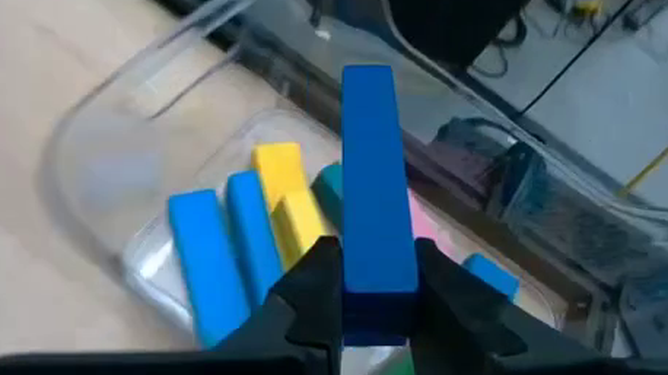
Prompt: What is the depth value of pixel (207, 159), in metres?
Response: Roughly 0.264 metres

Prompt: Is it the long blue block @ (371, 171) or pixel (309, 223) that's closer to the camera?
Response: The long blue block @ (371, 171)

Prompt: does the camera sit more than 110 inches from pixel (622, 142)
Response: Nope

